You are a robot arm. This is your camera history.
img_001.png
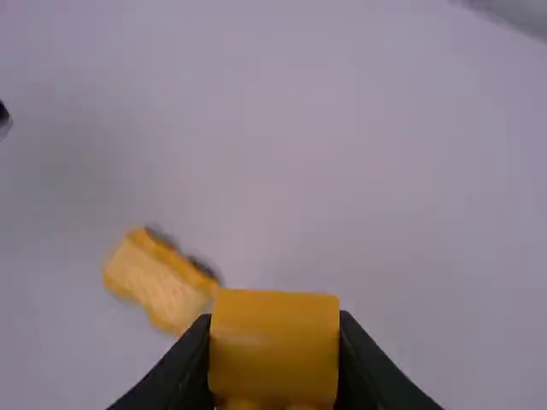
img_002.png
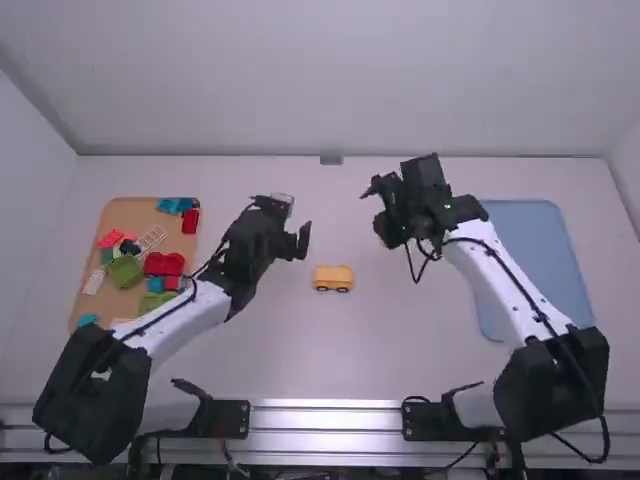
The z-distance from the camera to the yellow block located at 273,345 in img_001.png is 0.078 m.
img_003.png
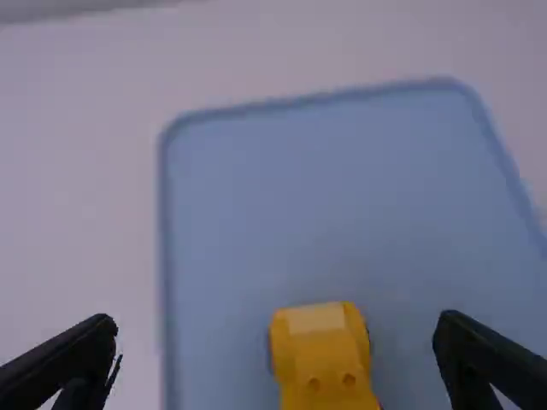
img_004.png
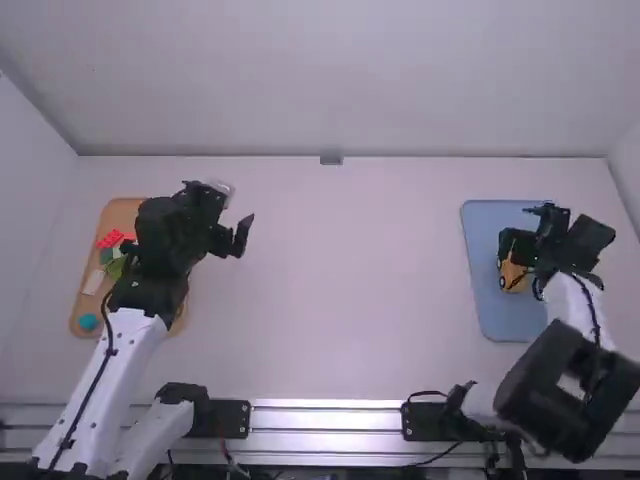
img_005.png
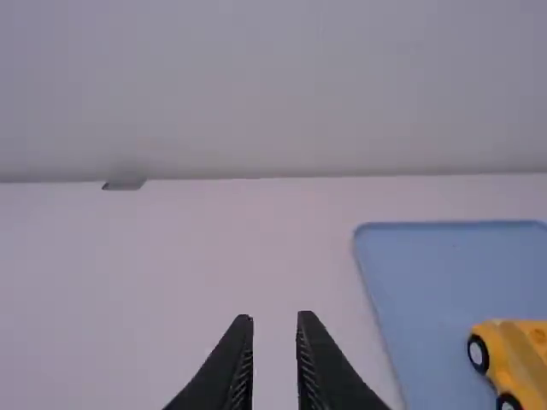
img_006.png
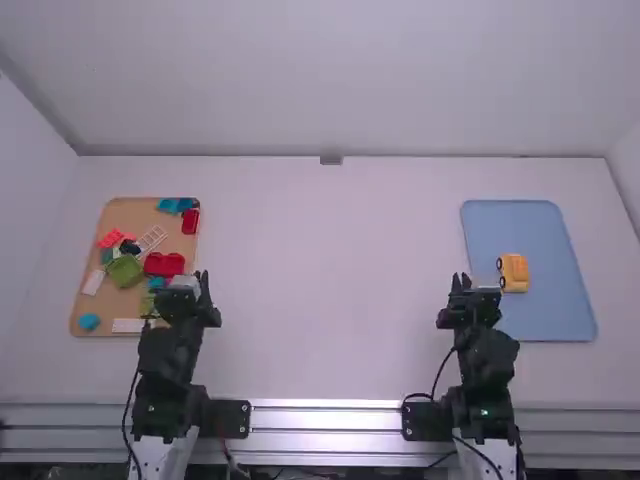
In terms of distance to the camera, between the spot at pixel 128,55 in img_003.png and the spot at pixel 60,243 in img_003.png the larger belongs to the spot at pixel 128,55 in img_003.png.
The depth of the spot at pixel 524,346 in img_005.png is 0.236 m.
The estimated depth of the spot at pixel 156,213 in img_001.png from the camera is 0.308 m.
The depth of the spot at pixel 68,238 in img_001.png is 0.307 m.
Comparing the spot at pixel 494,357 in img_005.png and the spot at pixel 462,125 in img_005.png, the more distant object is the spot at pixel 462,125 in img_005.png.
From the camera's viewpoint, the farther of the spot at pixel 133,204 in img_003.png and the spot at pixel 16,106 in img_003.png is the spot at pixel 16,106 in img_003.png.
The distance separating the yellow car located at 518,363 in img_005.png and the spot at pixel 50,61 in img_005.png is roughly 0.662 m.
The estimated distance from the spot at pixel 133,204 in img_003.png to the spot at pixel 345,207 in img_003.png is 0.170 m.
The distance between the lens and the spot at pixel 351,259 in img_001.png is 0.298 m.
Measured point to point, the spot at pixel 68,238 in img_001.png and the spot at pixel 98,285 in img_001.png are 0.053 m apart.
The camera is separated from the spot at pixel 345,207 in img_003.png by 0.261 m.
